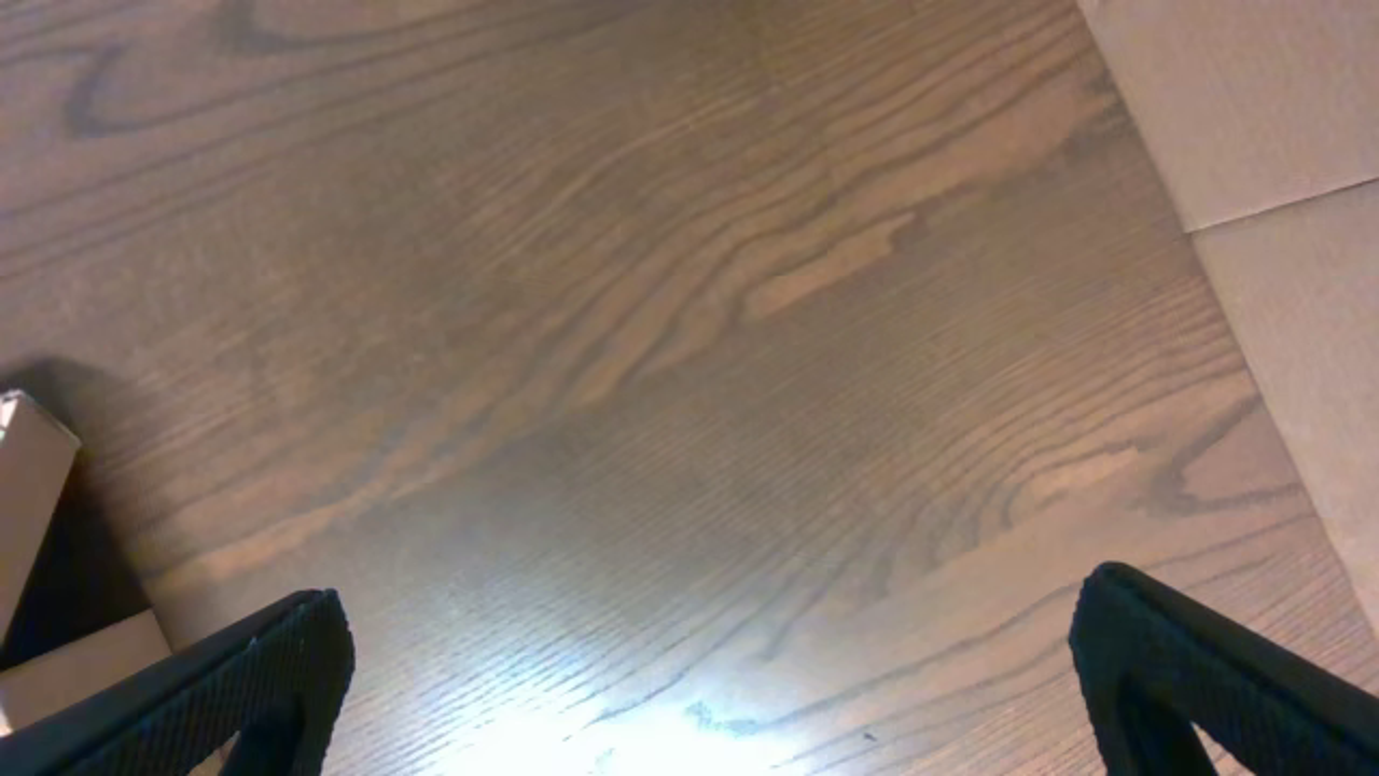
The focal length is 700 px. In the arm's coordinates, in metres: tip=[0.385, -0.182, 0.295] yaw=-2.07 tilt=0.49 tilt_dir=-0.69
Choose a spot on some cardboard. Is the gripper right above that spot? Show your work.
Cardboard: pixel (1246, 74)
Where the gripper would land: (630, 476)
Error right in the image ≈ 0.320 m
Error up in the image ≈ 0.218 m
Image right, in the arm's axes = (cos(yaw), sin(yaw)) = (cos(-2.07), sin(-2.07)) = (-0.479, -0.878)
Image up, in the arm's axes = (-sin(yaw), cos(yaw)) = (0.878, -0.479)
Move = error right × image right + error up × image up = 0.320 × (-0.479, -0.878) + 0.218 × (0.878, -0.479) = (0.038, -0.385) m
New position = tip + move = (0.385, -0.182) + (0.038, -0.385) = (0.423, -0.567) m
Distance to move = √(0.038² + (-0.385)²) = 0.387 m
Lined up (within 0.02 m)? 0.387 ≥ 0.02, so no
